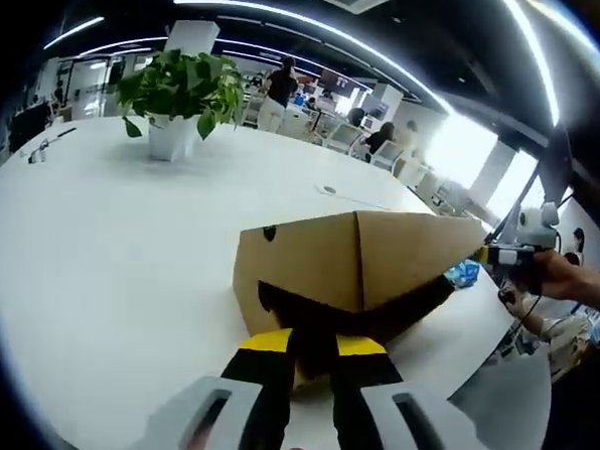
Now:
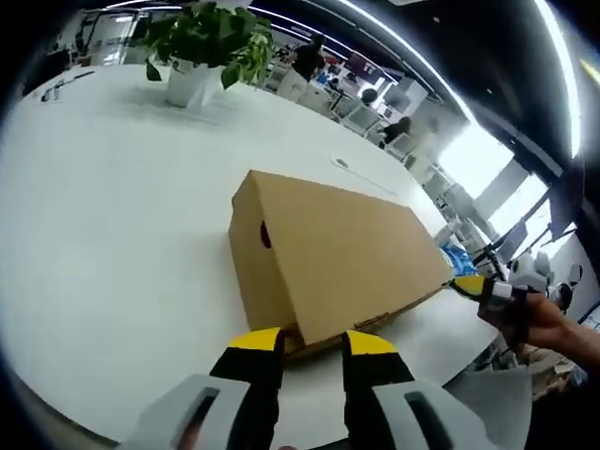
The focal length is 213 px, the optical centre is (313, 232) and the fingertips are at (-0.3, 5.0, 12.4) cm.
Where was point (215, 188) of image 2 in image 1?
[213, 242]
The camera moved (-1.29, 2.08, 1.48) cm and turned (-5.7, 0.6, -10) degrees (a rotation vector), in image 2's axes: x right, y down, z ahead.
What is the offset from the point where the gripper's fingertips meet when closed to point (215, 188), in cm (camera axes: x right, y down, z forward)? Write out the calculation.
In image 1: (213, 242)
Lens distortion: too large to triangulate
Depth ≈ 27.9 cm
Right of the camera ≈ -14.1 cm
Down from the camera ≈ -6.4 cm
From the fingertips = (right, down, depth) − fingertips = (-14.1, -6.4, 27.9) − (-0.3, 5.0, 12.4) = (-13.8, -11.4, 15.5) cm
Between the fingers? no
